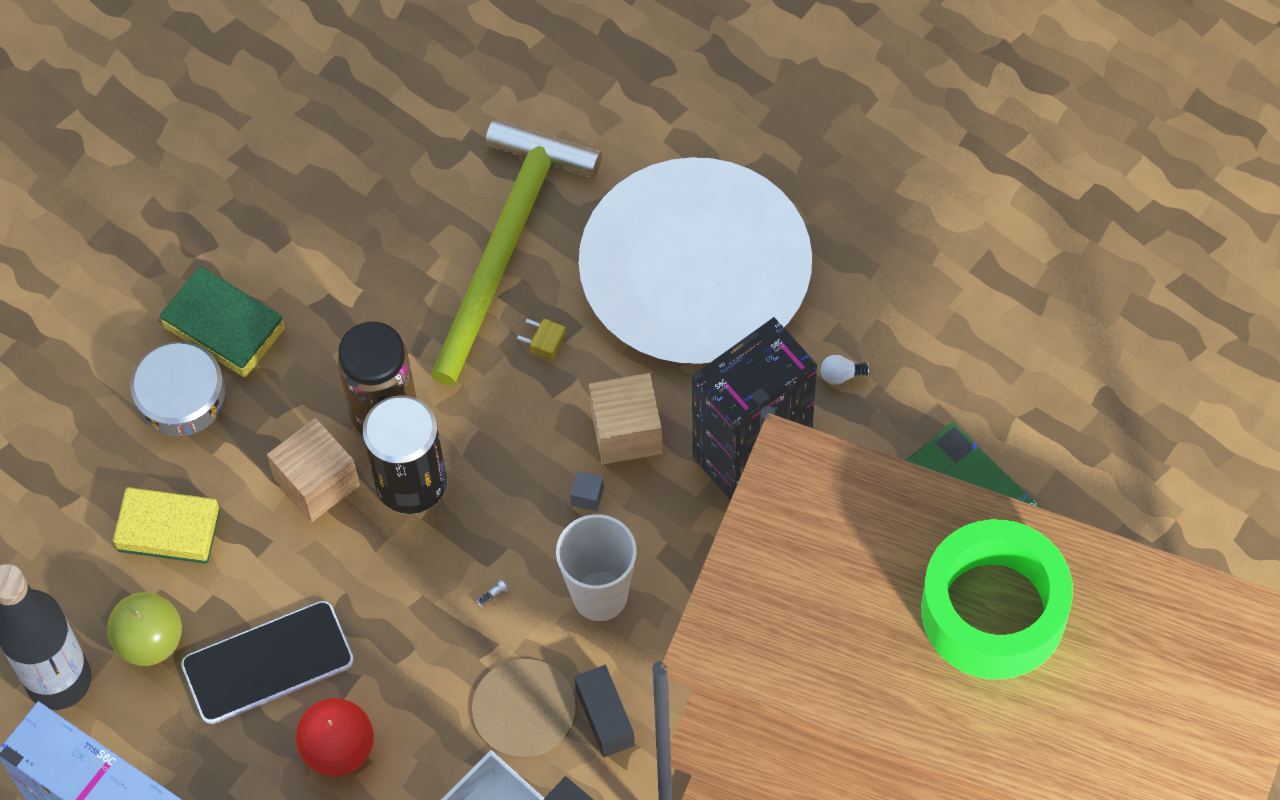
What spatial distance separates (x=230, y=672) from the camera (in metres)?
2.78

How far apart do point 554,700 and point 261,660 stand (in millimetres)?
266

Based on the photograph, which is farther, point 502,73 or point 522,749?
point 502,73

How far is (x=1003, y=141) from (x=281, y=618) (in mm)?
836

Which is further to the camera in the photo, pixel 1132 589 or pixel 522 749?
pixel 522 749

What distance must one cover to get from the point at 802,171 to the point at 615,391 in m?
0.32

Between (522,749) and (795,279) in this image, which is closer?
(522,749)

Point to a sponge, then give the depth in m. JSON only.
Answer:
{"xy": [222, 321], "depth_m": 2.917}

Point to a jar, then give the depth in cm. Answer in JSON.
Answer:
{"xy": [373, 368], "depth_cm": 277.3}

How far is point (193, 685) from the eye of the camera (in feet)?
9.12

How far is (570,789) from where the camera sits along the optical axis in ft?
8.30

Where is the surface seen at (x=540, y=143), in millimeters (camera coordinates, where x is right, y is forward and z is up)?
(-96, 2992, 247)

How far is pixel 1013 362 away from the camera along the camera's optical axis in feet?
9.55

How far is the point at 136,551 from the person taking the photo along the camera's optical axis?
2.84 metres

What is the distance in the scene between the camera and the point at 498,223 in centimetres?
296.1

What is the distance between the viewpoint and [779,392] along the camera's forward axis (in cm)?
271.2

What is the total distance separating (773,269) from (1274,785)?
66.8 cm

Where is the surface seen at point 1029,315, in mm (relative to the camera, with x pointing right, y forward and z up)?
(367, 2931, 80)

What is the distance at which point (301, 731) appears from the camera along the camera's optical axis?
2.71 m
